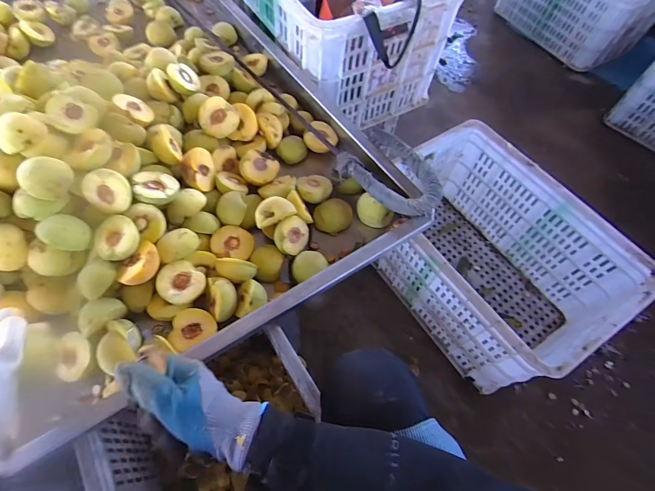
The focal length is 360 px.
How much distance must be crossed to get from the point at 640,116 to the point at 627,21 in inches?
14.16

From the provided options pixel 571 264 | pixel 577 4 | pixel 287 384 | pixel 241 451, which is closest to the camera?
pixel 241 451

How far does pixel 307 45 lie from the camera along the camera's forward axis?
2.178ft

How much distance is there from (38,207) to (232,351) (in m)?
0.51

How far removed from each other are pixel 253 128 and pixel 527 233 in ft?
2.57

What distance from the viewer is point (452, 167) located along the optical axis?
41.83 inches

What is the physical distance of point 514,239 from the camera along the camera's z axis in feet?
3.40

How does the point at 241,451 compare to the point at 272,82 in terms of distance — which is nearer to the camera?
the point at 241,451

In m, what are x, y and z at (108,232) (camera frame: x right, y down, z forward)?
(-0.287, -0.016, 0.453)

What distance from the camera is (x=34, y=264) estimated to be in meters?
0.43

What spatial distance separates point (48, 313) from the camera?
0.46 metres

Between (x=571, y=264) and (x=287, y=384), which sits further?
(x=571, y=264)

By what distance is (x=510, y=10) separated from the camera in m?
1.69

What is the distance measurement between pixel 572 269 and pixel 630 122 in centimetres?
88.3

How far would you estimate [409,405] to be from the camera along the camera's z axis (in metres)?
0.39

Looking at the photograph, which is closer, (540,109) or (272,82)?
(272,82)

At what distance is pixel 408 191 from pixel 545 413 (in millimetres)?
681

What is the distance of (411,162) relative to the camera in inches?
22.43

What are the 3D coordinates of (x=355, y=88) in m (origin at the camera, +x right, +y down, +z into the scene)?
(0.057, -0.332, 0.772)

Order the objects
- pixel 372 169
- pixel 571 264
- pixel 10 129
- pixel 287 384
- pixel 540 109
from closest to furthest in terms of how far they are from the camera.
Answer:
pixel 10 129
pixel 372 169
pixel 287 384
pixel 571 264
pixel 540 109

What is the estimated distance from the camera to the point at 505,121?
1294mm

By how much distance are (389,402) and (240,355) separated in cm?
50.6

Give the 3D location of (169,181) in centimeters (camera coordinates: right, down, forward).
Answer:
(-22.7, -9.2, 50.3)
